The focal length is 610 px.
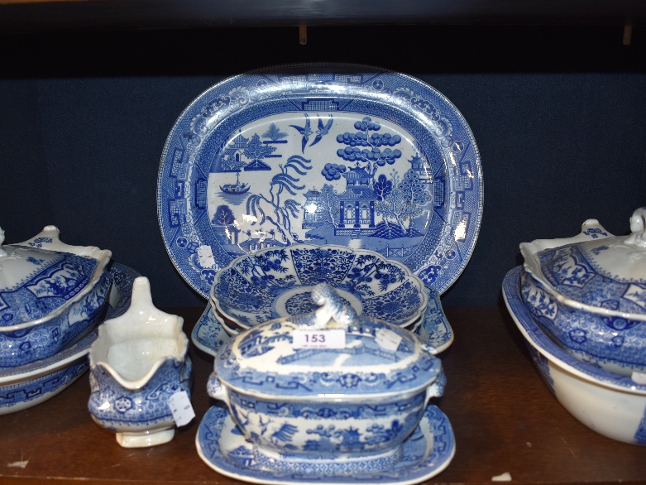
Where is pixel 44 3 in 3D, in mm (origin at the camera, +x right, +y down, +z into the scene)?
(-308, -264, 665)

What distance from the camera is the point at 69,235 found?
1224 mm

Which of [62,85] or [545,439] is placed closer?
[545,439]

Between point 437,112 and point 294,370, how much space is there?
0.59 metres

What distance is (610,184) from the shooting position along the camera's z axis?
3.87 feet

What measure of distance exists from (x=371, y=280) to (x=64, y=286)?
19.2 inches

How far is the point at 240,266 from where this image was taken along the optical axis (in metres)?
1.05

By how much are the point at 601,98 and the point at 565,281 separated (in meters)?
0.47

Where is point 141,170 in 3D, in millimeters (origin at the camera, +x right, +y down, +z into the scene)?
(-353, -140, 1179)

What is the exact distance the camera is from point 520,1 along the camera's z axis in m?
0.70

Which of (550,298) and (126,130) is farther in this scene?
(126,130)

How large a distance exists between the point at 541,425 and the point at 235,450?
1.40 feet

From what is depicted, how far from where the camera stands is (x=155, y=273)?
124cm

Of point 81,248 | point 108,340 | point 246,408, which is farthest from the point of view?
point 81,248

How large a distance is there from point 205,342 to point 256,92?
45 cm

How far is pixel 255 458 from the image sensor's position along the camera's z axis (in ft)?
2.48

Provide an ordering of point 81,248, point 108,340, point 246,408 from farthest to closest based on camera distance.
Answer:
point 81,248, point 108,340, point 246,408

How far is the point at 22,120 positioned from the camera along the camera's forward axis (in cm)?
114

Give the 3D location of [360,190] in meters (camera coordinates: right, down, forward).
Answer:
(0.07, -0.09, 1.10)

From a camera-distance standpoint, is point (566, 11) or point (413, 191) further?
point (413, 191)

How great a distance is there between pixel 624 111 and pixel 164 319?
906 mm

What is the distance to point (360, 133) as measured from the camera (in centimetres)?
109

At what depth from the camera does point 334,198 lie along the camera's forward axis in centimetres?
111
